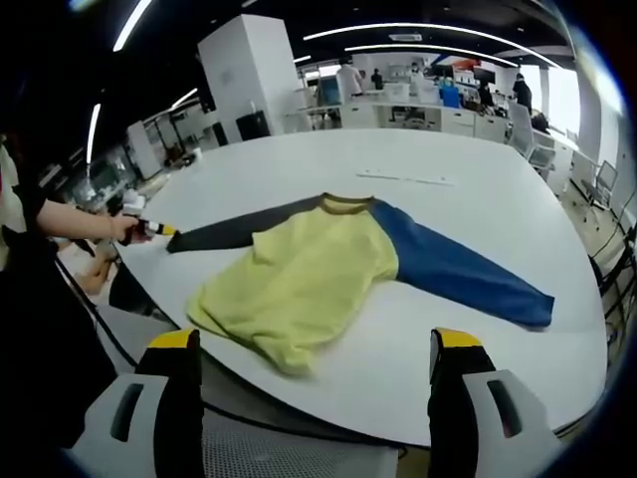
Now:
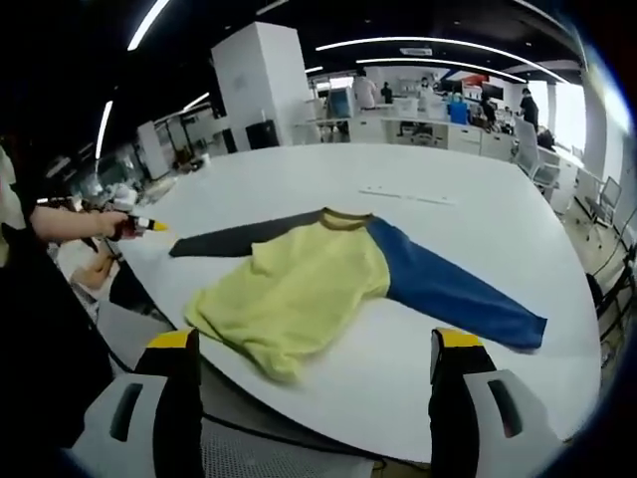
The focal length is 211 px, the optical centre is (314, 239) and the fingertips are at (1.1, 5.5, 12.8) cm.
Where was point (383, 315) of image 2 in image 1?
[394, 298]
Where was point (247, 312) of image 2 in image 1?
[251, 304]
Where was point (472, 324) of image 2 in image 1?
[482, 303]
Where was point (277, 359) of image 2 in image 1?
[288, 352]
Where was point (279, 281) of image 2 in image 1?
[282, 269]
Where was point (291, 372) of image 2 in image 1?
[305, 364]
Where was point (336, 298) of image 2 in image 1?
[344, 283]
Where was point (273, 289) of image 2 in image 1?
[276, 278]
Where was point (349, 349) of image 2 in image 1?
[362, 334]
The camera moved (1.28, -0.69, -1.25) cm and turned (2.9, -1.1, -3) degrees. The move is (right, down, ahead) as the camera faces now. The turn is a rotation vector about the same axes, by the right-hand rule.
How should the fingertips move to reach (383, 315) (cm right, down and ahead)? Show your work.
Same point in image 1: (394, 298)
Lens distortion: small
With the camera's turn undone = (394, 298) rotated by (-2.9, 1.1, 3) degrees = (396, 315)
Parallax in x = 396 - 383 = 13 px
Pixels from centre = 396 - 314 = 82 px
Depth = (focal length × move right - pixels from centre × move ahead) / parallax = (211 × 1.28 - 82 × (-1.25)) / 13 = (270.08 - (-102.5)) / 13 = 372.58 / 13 = 28.7 cm
Right of the camera ≈ 10.2 cm
Down from the camera ≈ 11.2 cm
Offset = (right, down, depth) - fingertips = (10.2, 11.2, 28.7) - (1.1, 5.5, 12.8) = (9.1, 5.7, 15.9) cm
Between the fingers? no
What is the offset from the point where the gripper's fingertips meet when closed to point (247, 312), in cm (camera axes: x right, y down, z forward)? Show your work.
Same point in image 1: (251, 304)
Lens distortion: small
With the camera's turn undone = (251, 304) rotated by (-2.9, 1.1, 3) degrees = (251, 312)
Parallax in x = 251 - 247 = 4 px, too small to triangulate
Estimated depth ≈ 30.9 cm
Right of the camera ≈ -10.6 cm
Down from the camera ≈ 11.5 cm
Offset = (right, down, depth) - fingertips = (-10.6, 11.5, 30.9) - (1.1, 5.5, 12.8) = (-11.7, 6.0, 18.1) cm
Between the fingers? no
